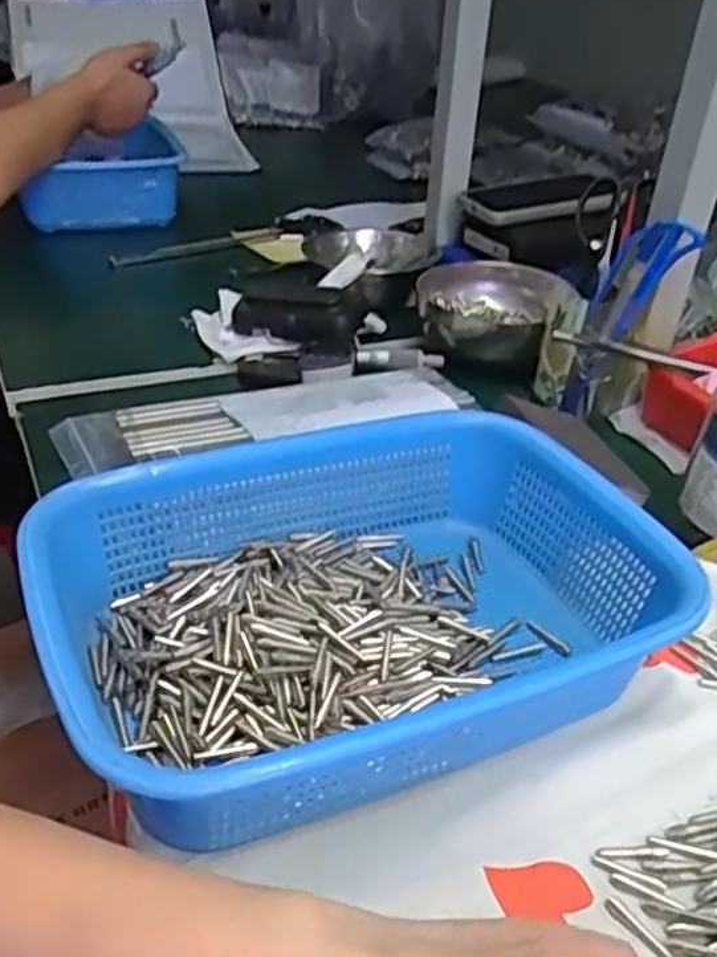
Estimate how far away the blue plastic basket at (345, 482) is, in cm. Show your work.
Opposite edges: (61, 723), (670, 531)
Real size ~ 31.3 cm
Apparent size = sqrt((670 - 61)**2 + (723 - 531)**2) = 639 px
Focal length ~ 820 px
Depth = focal length * real size / apparent size = 820 * 31.3 / 639 = 40.2 cm
